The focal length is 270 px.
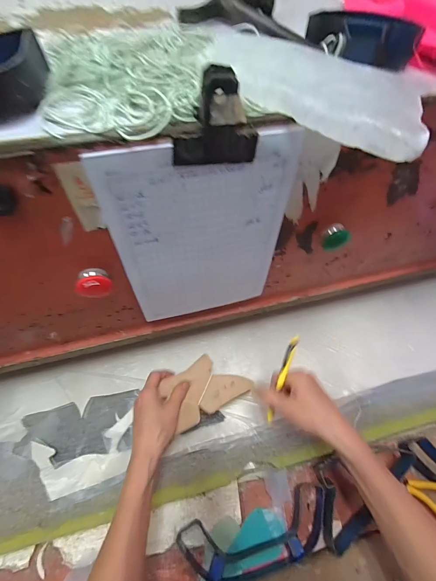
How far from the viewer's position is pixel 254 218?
0.316 m

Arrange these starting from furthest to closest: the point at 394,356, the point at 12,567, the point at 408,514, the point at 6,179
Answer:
the point at 394,356 → the point at 12,567 → the point at 408,514 → the point at 6,179

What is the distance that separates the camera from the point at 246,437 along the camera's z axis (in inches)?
18.78

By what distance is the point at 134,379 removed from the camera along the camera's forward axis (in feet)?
1.716

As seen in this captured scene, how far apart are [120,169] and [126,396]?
425mm

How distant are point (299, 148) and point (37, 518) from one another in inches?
23.85

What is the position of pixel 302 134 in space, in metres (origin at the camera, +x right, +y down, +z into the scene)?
(0.076, -0.140, 0.246)

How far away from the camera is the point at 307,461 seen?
476 mm

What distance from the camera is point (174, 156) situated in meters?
0.231

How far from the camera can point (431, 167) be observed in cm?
33.1

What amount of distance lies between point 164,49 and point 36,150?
0.222m

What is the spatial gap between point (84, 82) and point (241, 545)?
2.066 ft

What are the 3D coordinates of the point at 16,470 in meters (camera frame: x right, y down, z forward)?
(-0.327, 0.293, 0.446)

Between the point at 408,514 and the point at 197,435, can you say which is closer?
the point at 408,514

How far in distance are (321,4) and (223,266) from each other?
472 millimetres

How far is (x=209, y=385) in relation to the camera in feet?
1.583

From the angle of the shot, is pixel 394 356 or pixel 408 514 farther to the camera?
pixel 394 356

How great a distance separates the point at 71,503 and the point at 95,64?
578 mm

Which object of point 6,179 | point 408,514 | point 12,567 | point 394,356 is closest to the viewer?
point 6,179

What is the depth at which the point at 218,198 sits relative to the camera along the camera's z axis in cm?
28.0

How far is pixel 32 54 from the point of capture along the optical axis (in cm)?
24.0

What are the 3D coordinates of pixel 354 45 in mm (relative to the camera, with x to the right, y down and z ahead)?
(127, -229, 257)
